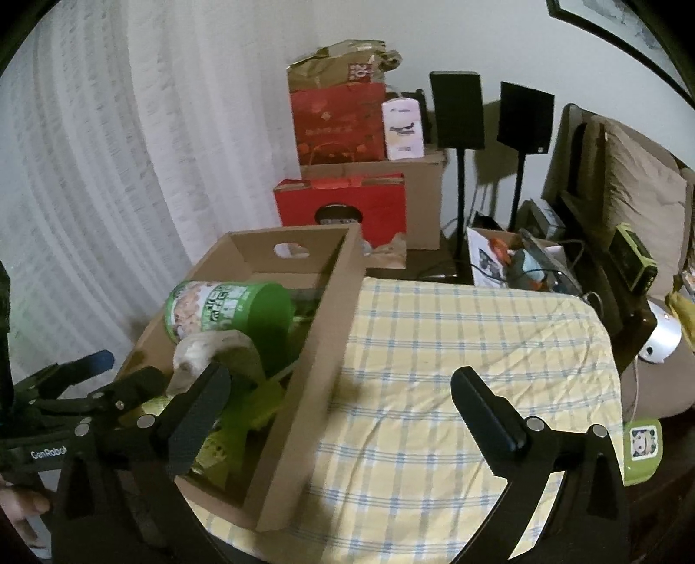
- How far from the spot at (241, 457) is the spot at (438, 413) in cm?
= 20.6
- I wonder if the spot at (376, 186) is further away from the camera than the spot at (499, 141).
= No.
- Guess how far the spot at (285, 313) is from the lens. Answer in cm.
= 32.1
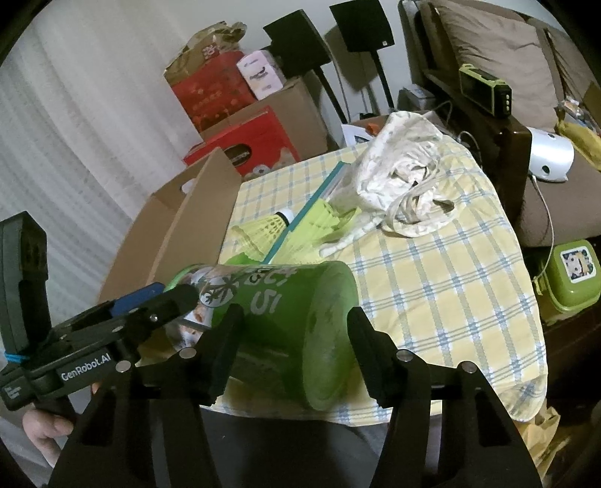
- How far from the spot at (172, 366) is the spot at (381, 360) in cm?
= 7.8
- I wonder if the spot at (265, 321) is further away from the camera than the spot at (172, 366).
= Yes.
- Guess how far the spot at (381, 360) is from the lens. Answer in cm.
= 7.5
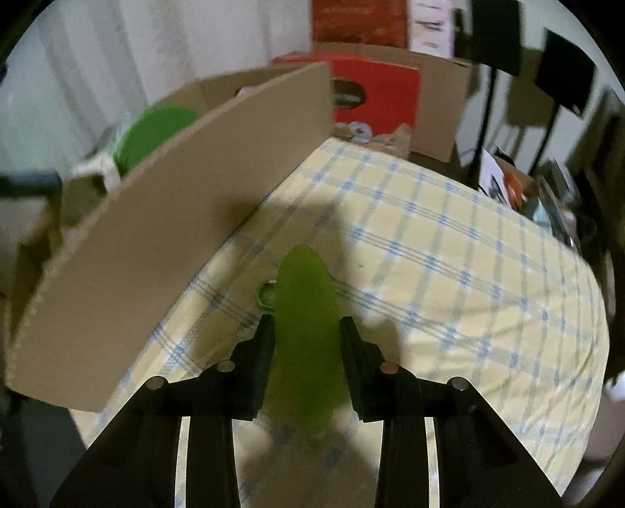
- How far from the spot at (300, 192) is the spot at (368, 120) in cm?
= 36.0
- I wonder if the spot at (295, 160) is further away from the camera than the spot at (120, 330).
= Yes.
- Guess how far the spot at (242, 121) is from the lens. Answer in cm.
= 14.3
